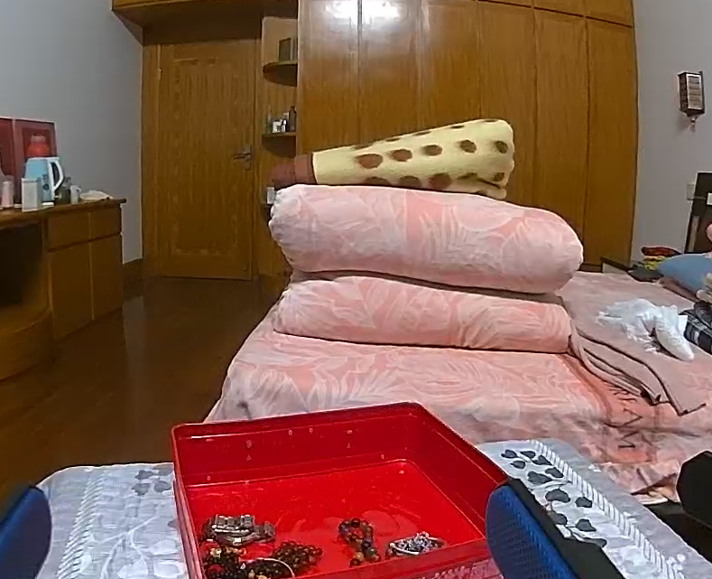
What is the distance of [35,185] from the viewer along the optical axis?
81.05 inches

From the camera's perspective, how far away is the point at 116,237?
9.100ft

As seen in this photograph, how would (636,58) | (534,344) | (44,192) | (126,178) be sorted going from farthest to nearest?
(126,178) > (636,58) > (44,192) > (534,344)

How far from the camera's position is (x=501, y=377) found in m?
1.023

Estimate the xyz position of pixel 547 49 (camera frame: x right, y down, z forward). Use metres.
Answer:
(1.308, -1.581, 3.286)

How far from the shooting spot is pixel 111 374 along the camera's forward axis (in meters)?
2.003

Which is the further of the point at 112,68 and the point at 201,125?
the point at 201,125

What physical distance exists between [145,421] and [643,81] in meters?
3.598

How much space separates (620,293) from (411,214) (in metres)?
1.226

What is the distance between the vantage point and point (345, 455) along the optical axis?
539mm

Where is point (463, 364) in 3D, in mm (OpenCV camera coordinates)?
(212, 143, 1067)

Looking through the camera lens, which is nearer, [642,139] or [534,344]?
[534,344]

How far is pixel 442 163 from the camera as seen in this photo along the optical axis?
1132 millimetres

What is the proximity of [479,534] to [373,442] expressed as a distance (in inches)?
6.02

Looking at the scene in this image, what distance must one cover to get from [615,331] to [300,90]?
2.738m

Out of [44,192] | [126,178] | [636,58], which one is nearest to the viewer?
[44,192]

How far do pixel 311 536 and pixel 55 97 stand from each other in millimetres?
3150

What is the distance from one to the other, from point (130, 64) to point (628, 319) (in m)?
3.767

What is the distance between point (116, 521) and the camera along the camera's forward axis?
409 mm

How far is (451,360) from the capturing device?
1072 mm

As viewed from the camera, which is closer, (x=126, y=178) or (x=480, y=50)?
(x=480, y=50)

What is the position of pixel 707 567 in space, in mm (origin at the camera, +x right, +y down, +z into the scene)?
(328, 234, 377)

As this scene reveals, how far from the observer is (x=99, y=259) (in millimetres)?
2573
